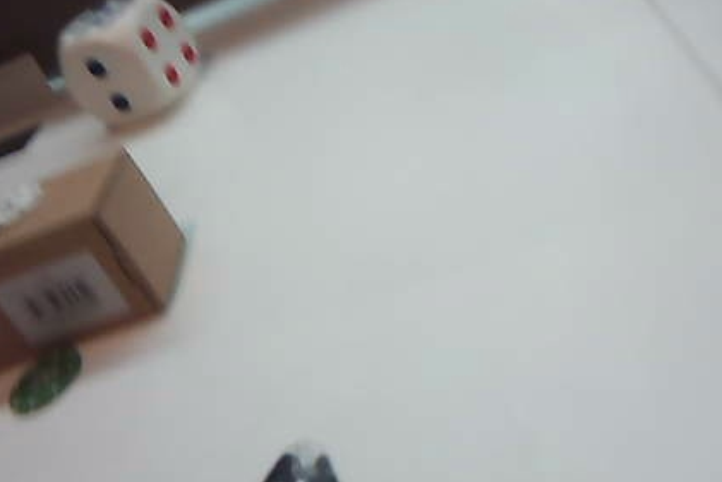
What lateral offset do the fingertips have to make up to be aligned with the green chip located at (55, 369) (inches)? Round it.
left 6 inches
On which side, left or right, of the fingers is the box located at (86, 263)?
left
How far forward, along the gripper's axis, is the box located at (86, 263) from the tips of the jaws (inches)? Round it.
9 inches
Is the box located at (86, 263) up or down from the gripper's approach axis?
down
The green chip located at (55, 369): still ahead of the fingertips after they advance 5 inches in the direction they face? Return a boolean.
true
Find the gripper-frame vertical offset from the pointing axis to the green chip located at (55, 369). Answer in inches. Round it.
down 9 inches
